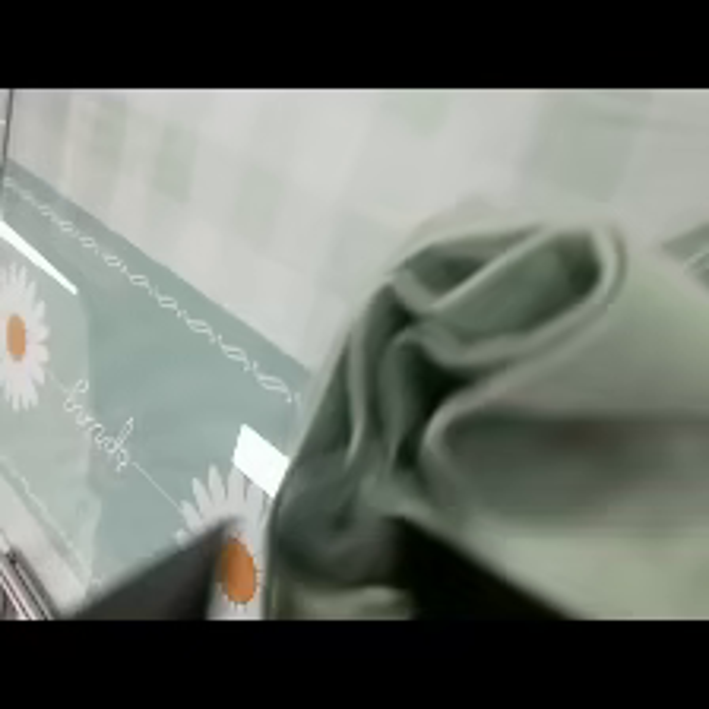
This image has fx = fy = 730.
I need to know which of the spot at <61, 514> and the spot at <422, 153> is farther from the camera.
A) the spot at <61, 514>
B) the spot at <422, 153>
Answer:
A
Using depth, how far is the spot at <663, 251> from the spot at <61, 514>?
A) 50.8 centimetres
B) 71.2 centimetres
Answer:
A
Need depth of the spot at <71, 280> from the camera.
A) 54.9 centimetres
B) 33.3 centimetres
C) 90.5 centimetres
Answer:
A
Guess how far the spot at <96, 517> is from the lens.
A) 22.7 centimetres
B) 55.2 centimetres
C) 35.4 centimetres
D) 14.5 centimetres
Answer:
B
